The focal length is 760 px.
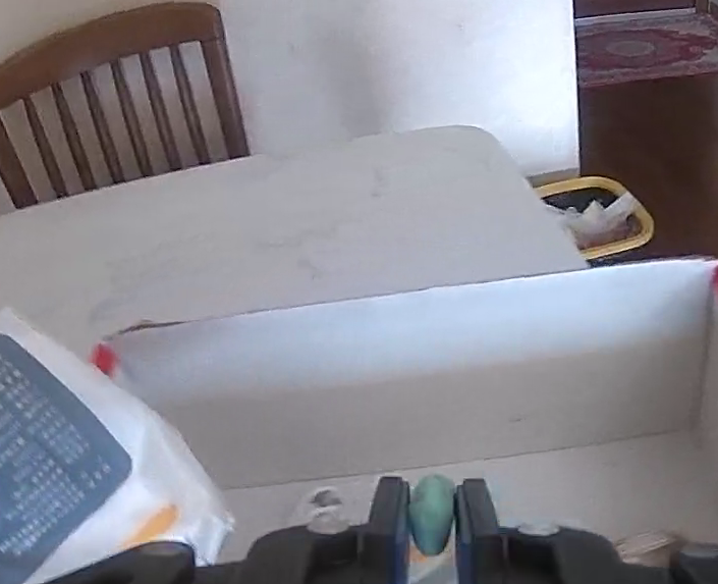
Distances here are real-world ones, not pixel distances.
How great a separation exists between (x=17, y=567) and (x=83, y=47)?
1.15m

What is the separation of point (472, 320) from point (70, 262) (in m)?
0.41

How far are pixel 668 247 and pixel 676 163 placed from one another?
400mm

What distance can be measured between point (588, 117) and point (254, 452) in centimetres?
216.5

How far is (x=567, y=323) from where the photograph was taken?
31.7cm

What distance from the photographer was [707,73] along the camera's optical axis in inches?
94.95

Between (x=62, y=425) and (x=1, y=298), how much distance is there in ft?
1.54

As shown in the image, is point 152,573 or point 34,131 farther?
point 34,131

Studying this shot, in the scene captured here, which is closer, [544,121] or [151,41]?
[151,41]

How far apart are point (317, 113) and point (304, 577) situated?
131.3 cm

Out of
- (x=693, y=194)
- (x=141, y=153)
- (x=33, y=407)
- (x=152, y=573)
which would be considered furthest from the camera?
(x=693, y=194)

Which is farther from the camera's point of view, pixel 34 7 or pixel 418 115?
pixel 418 115

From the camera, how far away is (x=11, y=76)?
44.29 inches

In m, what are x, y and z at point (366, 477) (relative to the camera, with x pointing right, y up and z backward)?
(0.003, -0.093, -0.374)

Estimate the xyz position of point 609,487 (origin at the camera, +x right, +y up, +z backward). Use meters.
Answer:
(0.119, -0.094, -0.341)

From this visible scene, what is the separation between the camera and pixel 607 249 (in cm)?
128.4

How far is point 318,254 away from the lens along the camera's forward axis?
0.55m

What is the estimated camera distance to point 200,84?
125.1 centimetres

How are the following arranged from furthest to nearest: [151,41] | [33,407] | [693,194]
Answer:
[693,194]
[151,41]
[33,407]

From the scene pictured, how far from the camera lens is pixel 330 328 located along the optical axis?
1.061 ft

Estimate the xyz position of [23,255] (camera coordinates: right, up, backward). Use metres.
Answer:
(-0.303, 0.034, -0.636)

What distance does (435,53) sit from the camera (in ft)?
4.26

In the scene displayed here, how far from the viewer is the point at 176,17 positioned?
45.41 inches
